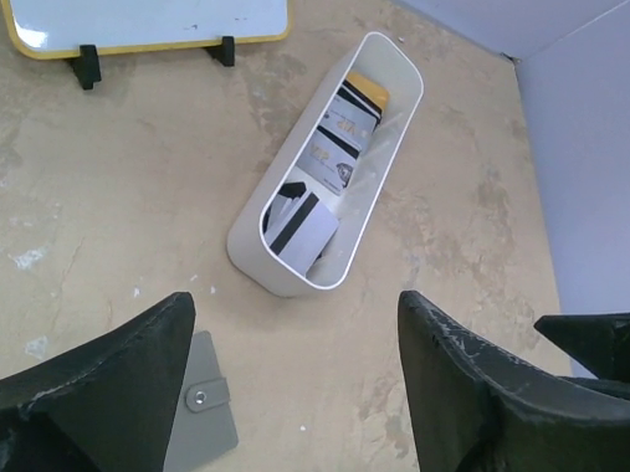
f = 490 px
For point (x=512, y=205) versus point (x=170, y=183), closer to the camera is point (x=170, y=183).
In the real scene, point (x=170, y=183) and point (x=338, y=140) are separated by 8.7 in, point to point.
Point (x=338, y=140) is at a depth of 23.4 in.
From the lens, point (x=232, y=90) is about 21.0 in away.
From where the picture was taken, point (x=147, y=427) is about 4.2 in away.
